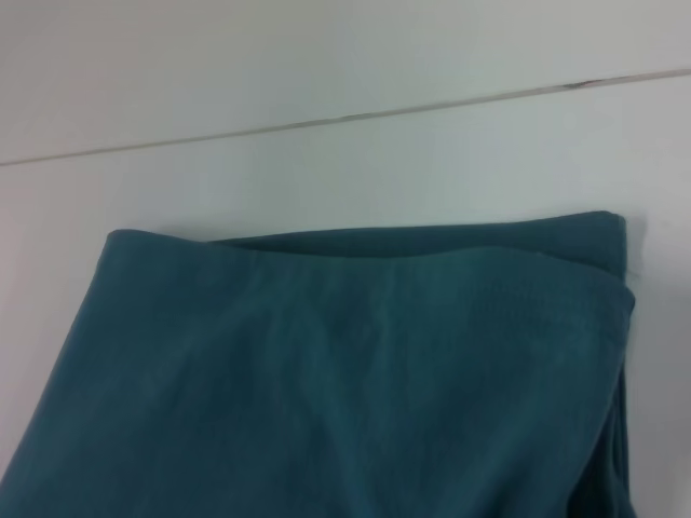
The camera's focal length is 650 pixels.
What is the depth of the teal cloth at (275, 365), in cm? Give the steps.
Actual size ≈ 23.3 cm
Edges: (55, 365), (622, 365)
Size in pixels = 622 - 55 = 567 px
Depth = focal length × actual size / size in pixels = 650 × 23.3 / 567 = 26.7 cm
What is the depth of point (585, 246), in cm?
25.1
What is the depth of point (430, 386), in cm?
23.2
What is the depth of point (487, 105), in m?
0.306
